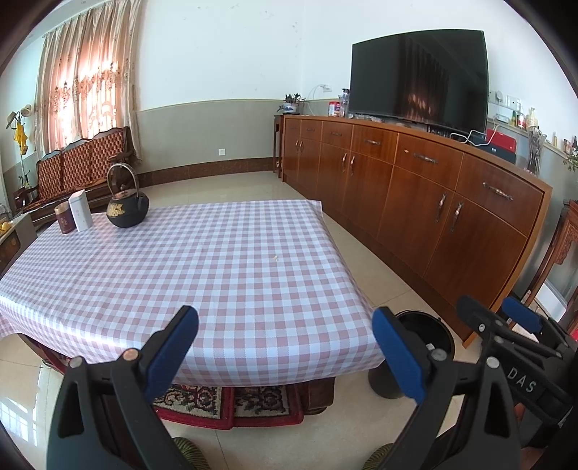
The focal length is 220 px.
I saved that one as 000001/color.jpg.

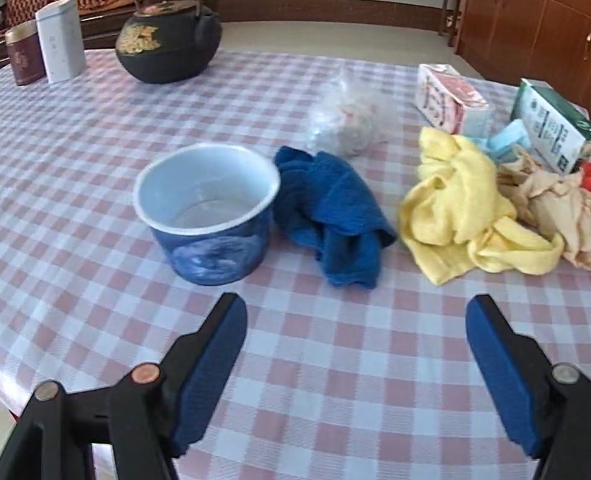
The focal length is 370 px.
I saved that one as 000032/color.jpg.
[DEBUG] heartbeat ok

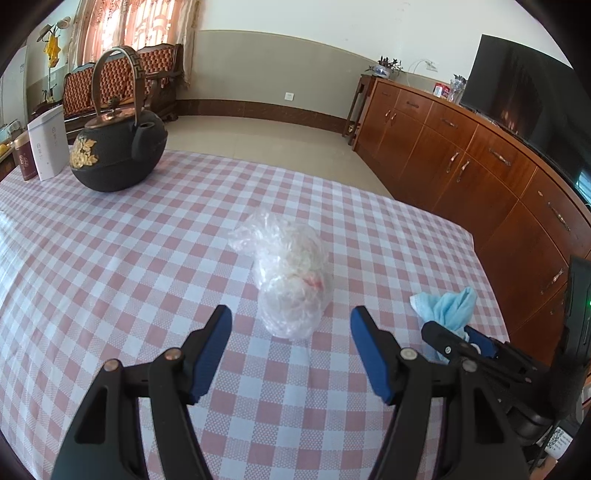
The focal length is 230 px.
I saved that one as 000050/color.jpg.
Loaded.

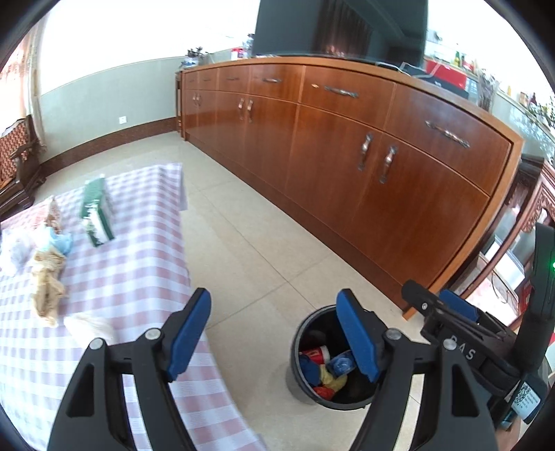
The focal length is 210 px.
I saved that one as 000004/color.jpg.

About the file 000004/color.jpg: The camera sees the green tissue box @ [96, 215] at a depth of 19.9 cm.
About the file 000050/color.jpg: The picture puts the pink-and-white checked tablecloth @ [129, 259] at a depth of 16.7 cm.
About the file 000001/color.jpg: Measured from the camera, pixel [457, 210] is 67.9 cm away.
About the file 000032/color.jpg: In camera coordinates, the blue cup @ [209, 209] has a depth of 26.2 cm.
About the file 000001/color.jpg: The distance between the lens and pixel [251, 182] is 240.3 cm.
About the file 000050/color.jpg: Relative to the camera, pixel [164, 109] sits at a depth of 148.4 cm.
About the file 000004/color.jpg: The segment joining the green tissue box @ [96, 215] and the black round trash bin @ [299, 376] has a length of 40.3 cm.
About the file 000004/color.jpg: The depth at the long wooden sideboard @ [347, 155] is 67.0 cm.
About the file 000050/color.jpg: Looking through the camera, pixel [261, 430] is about 10.3 cm away.
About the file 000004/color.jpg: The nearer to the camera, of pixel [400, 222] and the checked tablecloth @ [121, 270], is the checked tablecloth @ [121, 270].
